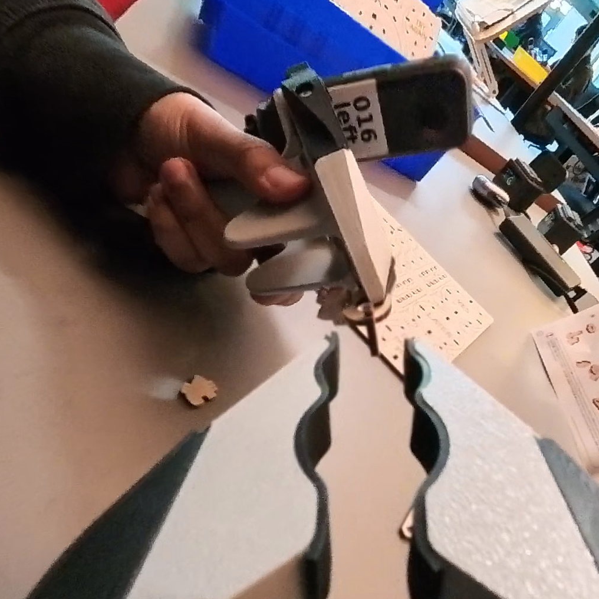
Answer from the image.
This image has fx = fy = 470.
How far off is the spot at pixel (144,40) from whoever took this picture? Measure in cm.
48 centimeters
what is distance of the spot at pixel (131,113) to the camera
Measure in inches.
10 inches
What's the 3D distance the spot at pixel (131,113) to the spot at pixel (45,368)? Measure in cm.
13 centimeters
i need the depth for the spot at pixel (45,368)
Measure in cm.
21 centimeters
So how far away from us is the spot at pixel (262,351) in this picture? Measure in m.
0.27 meters
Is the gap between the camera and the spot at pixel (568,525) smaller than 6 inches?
Yep
